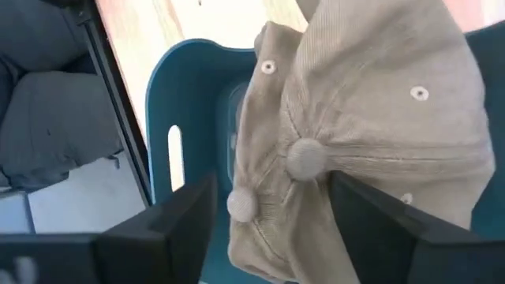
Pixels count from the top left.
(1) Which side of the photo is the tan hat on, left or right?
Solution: right
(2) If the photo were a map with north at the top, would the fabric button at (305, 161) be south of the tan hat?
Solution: yes
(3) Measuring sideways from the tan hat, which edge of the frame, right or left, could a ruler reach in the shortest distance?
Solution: right
